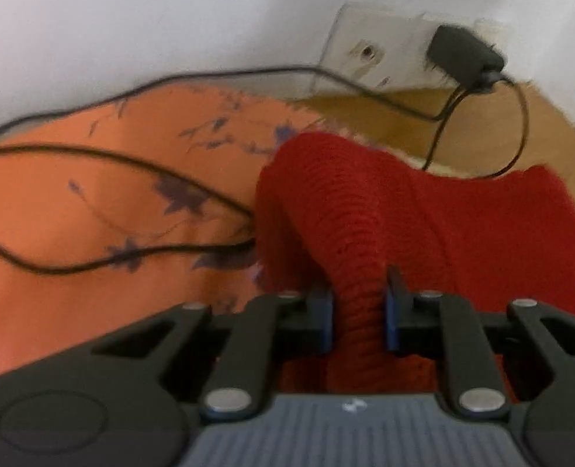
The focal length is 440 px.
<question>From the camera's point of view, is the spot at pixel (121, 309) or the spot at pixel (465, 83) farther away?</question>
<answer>The spot at pixel (465, 83)</answer>
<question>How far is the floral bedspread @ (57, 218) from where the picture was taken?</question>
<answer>About 21cm</answer>
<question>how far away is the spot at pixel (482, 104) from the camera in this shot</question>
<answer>About 47cm</answer>
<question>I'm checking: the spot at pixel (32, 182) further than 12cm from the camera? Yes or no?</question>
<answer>Yes</answer>
